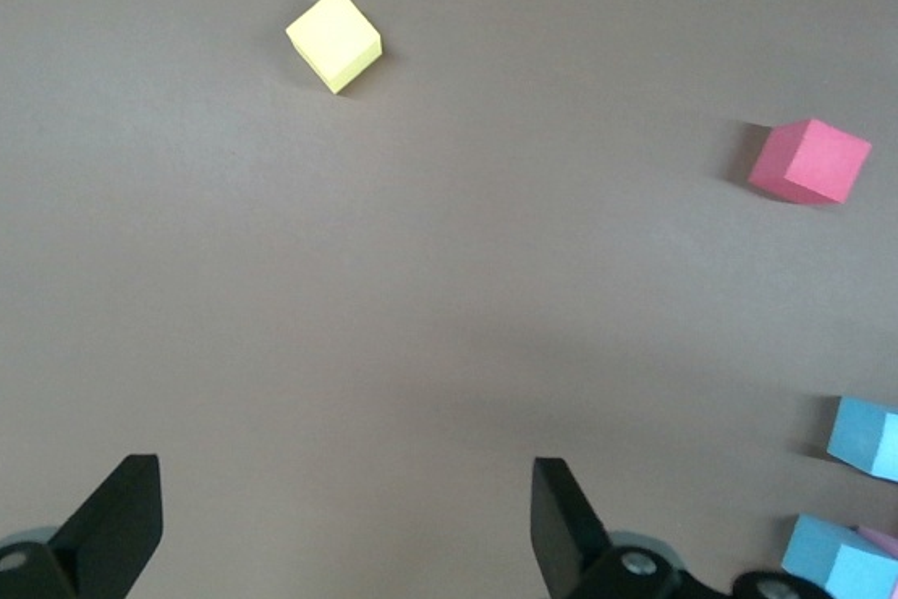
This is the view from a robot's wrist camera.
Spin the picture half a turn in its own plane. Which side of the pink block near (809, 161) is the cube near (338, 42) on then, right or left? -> right
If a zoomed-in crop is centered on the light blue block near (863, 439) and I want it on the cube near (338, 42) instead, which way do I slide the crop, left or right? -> left
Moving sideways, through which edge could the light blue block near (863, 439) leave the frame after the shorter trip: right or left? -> right
